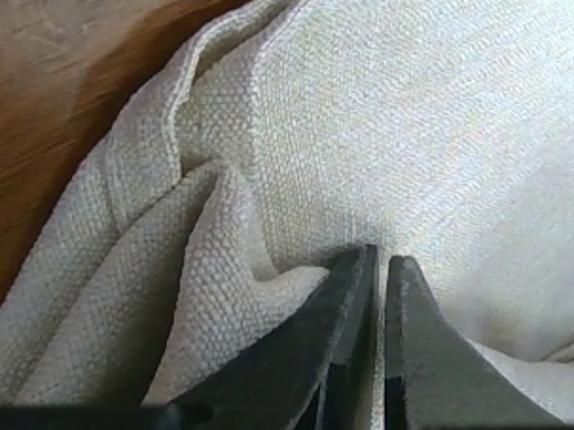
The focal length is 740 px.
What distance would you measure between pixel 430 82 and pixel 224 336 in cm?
6.7

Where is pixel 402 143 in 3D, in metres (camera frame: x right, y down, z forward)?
(0.023, -0.014, 0.146)

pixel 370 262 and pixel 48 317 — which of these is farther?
pixel 370 262

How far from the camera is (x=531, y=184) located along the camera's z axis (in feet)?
0.619

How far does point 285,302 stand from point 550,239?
0.402 feet

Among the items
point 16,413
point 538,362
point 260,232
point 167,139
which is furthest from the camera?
point 538,362

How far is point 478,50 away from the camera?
14.9 cm

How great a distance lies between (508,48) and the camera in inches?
6.14

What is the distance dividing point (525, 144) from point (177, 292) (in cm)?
10.2

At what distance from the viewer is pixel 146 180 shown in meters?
0.108

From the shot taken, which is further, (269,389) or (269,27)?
(269,27)

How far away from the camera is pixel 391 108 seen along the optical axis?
139 mm

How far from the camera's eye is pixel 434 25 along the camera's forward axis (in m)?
0.136

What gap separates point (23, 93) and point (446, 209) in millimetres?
97

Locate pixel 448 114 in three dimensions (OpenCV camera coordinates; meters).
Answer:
(0.034, -0.021, 0.152)

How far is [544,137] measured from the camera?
0.182m

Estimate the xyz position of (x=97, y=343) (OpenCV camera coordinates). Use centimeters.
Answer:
(-2.6, 1.8, 11.2)

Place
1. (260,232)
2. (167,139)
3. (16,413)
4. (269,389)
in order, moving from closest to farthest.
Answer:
(16,413), (269,389), (167,139), (260,232)

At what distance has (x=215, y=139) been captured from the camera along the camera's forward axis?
0.114 m

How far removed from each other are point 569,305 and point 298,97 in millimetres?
160

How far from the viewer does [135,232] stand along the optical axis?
0.110 meters

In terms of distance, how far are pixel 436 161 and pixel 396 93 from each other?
0.079 ft

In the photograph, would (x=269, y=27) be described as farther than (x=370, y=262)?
No
